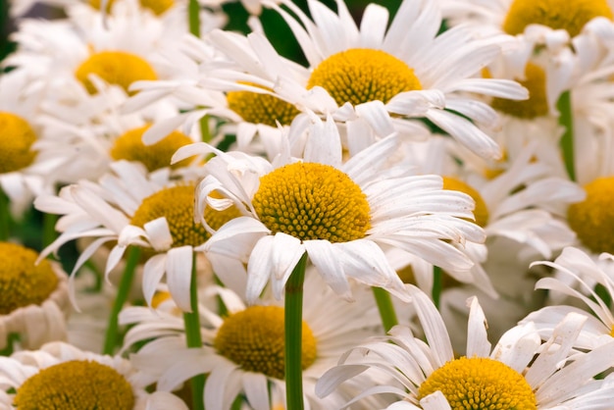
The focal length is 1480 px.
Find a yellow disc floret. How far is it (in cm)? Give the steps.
Pixel: (312, 203)
Endpoints: (257, 191), (370, 216)
Span in pixels = √((370 - 257)² + (216 - 191)²) = 116 px
Actual span ≈ 2.5 cm
Distance = focal length · actual span / span in pixels = 1480 · 2.5 / 116 = 31.9 cm
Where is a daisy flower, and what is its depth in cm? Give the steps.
Pixel: (331, 213)
Endpoints: (198, 201), (481, 230)
Span in pixels = √((481 - 198)² + (230 - 201)²) = 284 px
Actual span ≈ 6.2 cm
Distance = focal length · actual span / span in pixels = 1480 · 6.2 / 284 = 32.3 cm
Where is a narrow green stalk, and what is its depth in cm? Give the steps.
Pixel: (121, 299)
Endpoints: (106, 353), (135, 246)
Span in pixels = √((135 - 106)² + (353 - 246)²) = 111 px
Actual span ≈ 3.0 cm
Distance = focal length · actual span / span in pixels = 1480 · 3.0 / 111 = 40.0 cm
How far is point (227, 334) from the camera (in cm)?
38.1
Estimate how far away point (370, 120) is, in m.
0.36
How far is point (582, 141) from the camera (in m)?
0.47
